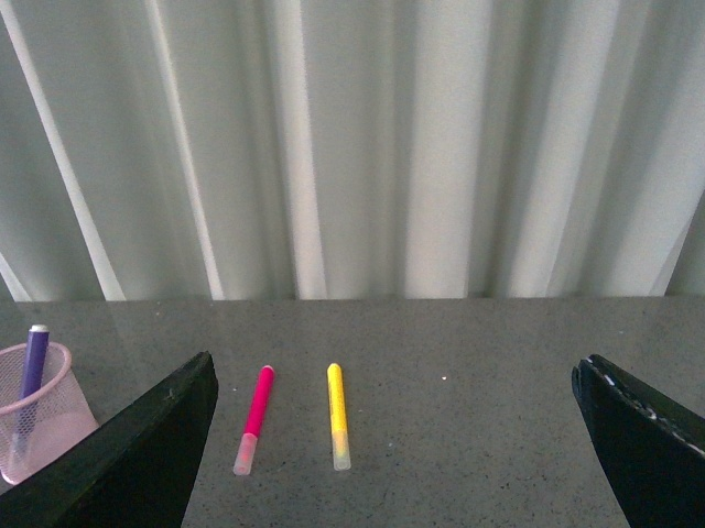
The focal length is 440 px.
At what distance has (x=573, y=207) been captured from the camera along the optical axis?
0.572 metres

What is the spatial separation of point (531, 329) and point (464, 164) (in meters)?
0.236

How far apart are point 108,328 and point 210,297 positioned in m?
0.148

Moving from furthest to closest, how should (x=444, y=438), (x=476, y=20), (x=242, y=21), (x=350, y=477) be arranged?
(x=242, y=21) > (x=476, y=20) > (x=444, y=438) > (x=350, y=477)

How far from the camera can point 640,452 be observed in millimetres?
79

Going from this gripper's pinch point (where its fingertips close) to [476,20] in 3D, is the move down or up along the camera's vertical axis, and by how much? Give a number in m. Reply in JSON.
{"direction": "up", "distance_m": 0.288}

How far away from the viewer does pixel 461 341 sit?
1.847 feet

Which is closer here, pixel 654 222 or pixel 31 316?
pixel 654 222

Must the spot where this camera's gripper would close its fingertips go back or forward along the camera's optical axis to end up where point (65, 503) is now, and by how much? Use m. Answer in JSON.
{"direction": "back", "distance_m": 0.042}

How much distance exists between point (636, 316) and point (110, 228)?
739mm

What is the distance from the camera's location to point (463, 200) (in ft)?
1.883

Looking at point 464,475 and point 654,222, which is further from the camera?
point 654,222

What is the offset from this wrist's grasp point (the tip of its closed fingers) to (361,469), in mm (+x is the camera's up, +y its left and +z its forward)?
(-161, 0, 301)

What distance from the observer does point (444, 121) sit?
0.524 metres

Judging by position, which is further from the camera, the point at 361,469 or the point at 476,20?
the point at 476,20

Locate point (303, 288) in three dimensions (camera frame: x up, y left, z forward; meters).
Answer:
(-0.029, 0.075, 0.664)

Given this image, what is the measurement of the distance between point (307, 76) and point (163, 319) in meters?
0.384

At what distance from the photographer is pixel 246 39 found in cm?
52.0

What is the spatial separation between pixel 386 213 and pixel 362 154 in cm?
10.0

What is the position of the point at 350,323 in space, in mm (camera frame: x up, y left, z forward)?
(-75, 3, 604)

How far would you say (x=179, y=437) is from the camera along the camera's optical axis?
83 mm

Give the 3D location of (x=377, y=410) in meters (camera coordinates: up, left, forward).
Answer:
(-0.150, -0.026, 0.463)

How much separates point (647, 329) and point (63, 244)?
0.845m

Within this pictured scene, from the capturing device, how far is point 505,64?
524mm

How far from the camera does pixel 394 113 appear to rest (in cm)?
56.1

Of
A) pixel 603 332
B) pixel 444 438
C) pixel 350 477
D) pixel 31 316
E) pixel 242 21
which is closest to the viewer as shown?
pixel 350 477

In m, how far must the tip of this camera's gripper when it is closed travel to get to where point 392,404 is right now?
0.391
